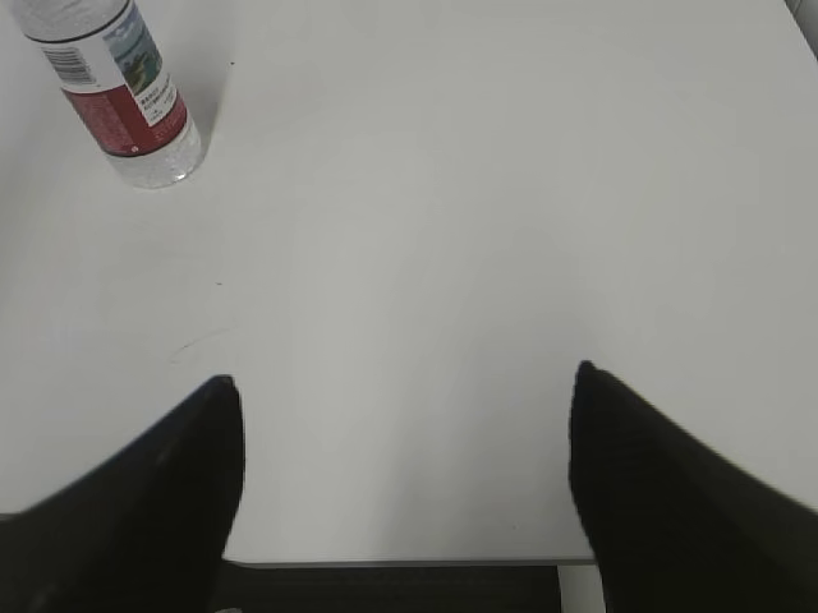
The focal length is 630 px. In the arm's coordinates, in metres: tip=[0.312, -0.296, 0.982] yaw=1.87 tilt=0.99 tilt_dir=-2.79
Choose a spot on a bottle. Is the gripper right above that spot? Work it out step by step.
Bottle: at (122, 90)
Spot straight below the gripper: (433, 576)
Offset right in the image ~ -0.177 m
Offset up in the image ~ 0.263 m
Image right, in the arm's axes = (cos(yaw), sin(yaw)) = (cos(1.87), sin(1.87)) = (-0.295, 0.956)
Image up, in the arm's axes = (-sin(yaw), cos(yaw)) = (-0.956, -0.295)
Move = offset right * image right + offset up * image up = -0.177 * (-0.295, 0.956) + 0.263 * (-0.956, -0.295) = (-0.199, -0.247) m
New position = tip + move = (0.312, -0.296) + (-0.199, -0.247) = (0.113, -0.543) m
Length of the move = sqrt((-0.199)**2 + (-0.247)**2) = 0.317 m
Lined up (within 0.02 m)? 0.317 >= 0.02, so no
